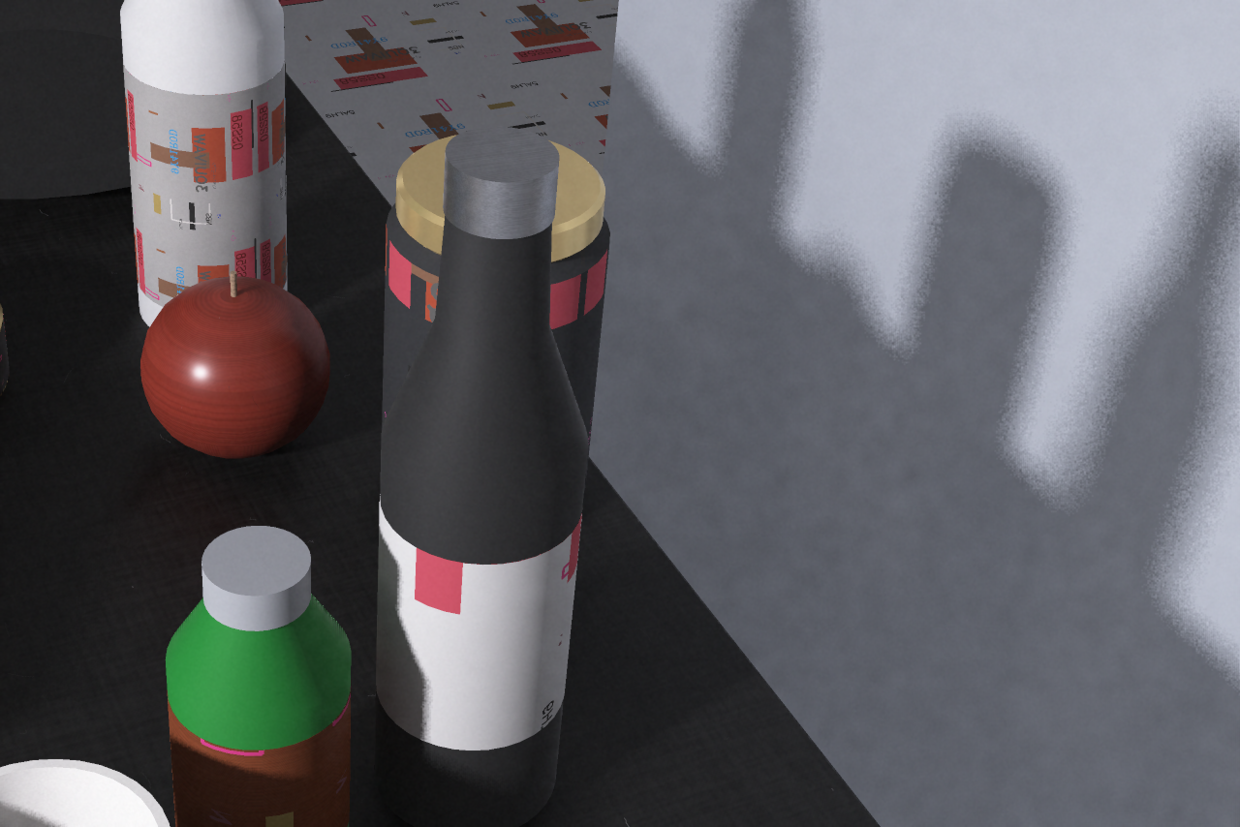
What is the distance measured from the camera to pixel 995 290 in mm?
1059

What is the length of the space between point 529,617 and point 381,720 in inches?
2.93

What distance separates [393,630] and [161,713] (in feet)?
0.381

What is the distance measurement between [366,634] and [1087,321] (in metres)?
0.450

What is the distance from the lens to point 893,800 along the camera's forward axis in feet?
4.160

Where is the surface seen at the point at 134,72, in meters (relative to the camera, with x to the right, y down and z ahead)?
(-0.189, -0.133, 0.779)

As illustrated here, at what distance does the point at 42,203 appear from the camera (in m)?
0.922

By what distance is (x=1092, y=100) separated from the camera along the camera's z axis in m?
0.958

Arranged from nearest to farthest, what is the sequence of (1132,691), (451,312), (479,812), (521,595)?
(451,312)
(521,595)
(479,812)
(1132,691)

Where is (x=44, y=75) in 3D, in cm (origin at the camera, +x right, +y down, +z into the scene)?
(-29.2, -17.1, 101.3)

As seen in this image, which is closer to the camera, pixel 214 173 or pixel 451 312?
pixel 451 312

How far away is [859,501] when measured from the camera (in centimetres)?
122.7

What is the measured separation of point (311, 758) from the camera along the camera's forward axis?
22.64 inches

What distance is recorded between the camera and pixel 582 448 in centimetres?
57.4

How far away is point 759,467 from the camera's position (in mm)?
1332

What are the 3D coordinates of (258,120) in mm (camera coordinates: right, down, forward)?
(-143, -116, 792)

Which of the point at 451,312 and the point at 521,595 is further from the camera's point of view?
the point at 521,595

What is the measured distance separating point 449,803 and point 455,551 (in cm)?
10.3

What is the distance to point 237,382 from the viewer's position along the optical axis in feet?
2.429

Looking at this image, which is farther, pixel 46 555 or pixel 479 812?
pixel 46 555

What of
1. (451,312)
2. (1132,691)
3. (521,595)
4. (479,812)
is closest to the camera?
(451,312)

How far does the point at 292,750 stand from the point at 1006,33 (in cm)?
59.6

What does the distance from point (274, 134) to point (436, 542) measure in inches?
11.57
